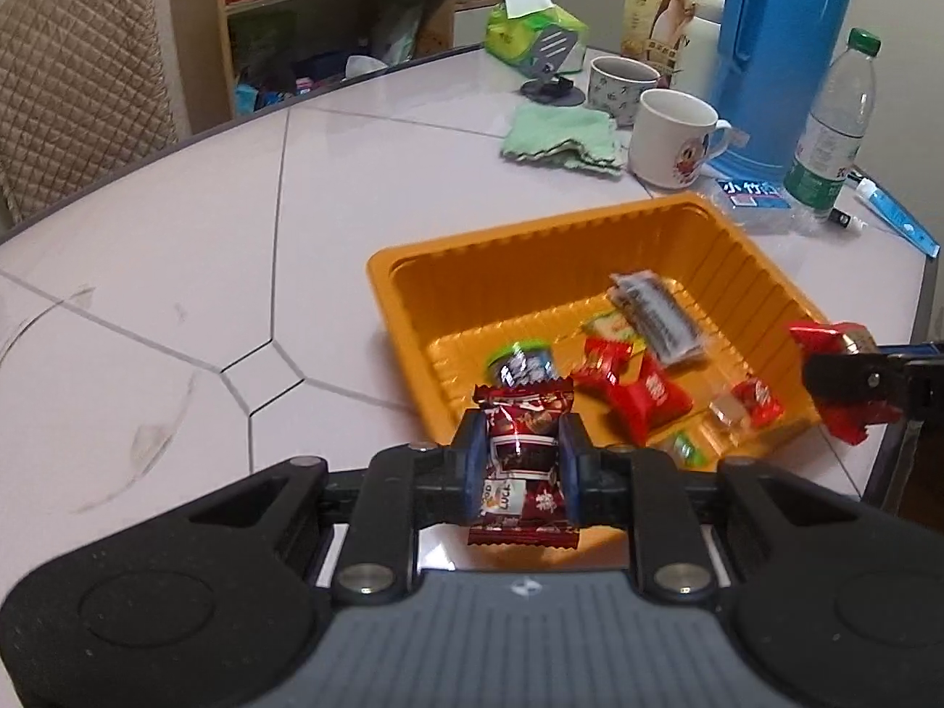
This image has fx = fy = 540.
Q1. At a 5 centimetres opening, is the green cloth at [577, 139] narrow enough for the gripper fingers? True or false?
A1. False

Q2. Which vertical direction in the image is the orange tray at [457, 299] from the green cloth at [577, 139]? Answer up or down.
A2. Down

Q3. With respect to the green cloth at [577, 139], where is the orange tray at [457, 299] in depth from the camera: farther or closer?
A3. Closer

